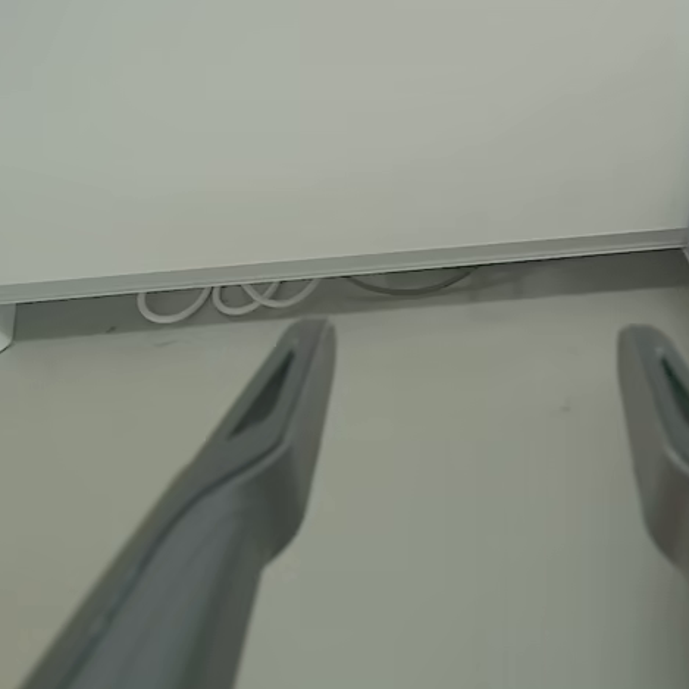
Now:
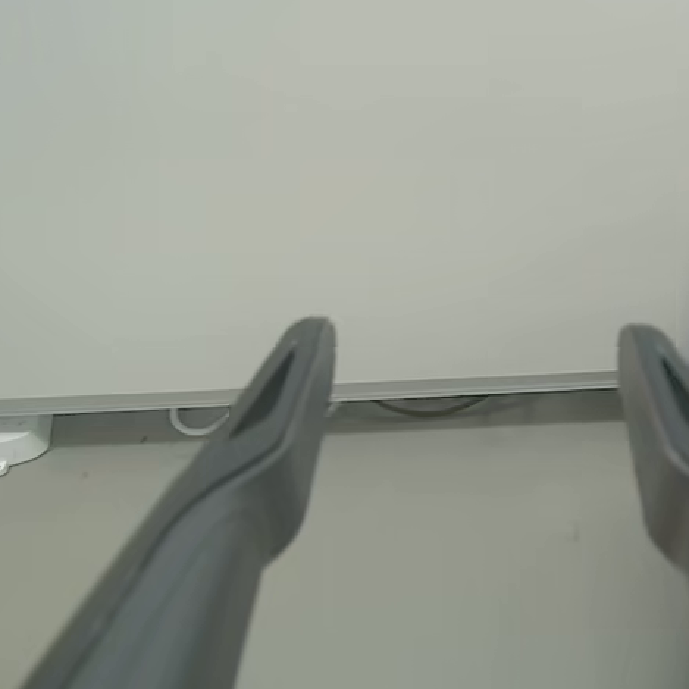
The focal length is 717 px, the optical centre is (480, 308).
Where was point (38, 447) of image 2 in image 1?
[0, 341]
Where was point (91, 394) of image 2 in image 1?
[48, 281]
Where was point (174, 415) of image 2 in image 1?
[141, 300]
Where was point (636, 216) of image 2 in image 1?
[630, 54]
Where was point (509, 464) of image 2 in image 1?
[498, 340]
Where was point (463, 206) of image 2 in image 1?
[434, 47]
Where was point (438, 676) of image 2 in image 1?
[426, 551]
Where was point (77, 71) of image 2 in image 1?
out of view
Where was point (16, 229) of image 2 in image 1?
out of view
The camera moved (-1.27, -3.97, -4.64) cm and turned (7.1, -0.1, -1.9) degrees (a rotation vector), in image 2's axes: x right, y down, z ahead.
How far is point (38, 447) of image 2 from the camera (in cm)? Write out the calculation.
Same point in image 1: (0, 341)
Lens distortion: small
With the camera's turn undone = (0, 341) rotated by (-7.1, 0.1, 1.9) degrees = (-6, 415)
Disparity in x = -6 - 38 = -44 px
Pixels from centre = -6 - 480 = -486 px
Depth = (focal length × move right - pixels from centre × move ahead) / disparity = (717 × (-1.27) - (-486) × (-4.64)) / (-44) = (-910.59 - 2255.04) / (-44) = -3165.63 / (-44) = 71.9 cm
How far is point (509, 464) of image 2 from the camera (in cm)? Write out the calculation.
Same point in image 1: (498, 340)
Lens distortion: small
With the camera's turn undone = (498, 340) rotated by (-7.1, 0.1, 1.9) degrees = (497, 431)
Disparity in y = 431 - 464 = -33 px
Pixels from centre = 431 - 308 = 123 px
Depth = (focal length × move down - pixels from centre × move ahead) / disparity = (717 × (-3.97) - 123 × (-4.64)) / (-33) = (-2846.49 - (-570.72)) / (-33) = -2275.77 / (-33) = 69.0 cm
